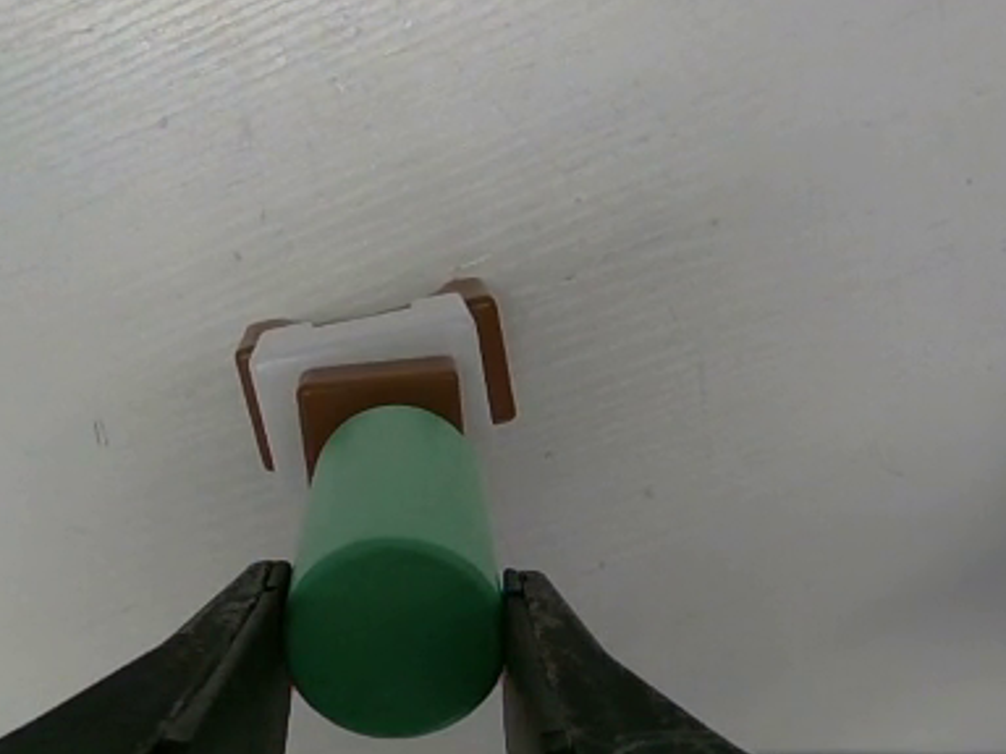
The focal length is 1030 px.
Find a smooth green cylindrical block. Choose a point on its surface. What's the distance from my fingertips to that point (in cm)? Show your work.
Where the fingertips would meet: at (398, 592), depth ≈ 14.9 cm
Smooth green cylindrical block: at (394, 603), depth ≈ 13.2 cm
Forward = object depth - fingertip depth = 13.2 - 14.9 = -1.7 cm
Right of the fingertips ≈ 0.0 cm
Down from the fingertips ≈ 0.0 cm
Distance = sqrt(forward^2 + right^2 + down^2) = sqrt((-1.7)^2 + 0.0^2 + 0.0^2) = 1.7 cm
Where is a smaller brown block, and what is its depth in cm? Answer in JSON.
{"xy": [336, 394], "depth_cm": 18.8}
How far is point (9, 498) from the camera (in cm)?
26.8
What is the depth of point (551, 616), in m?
0.120
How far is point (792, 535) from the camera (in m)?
0.285
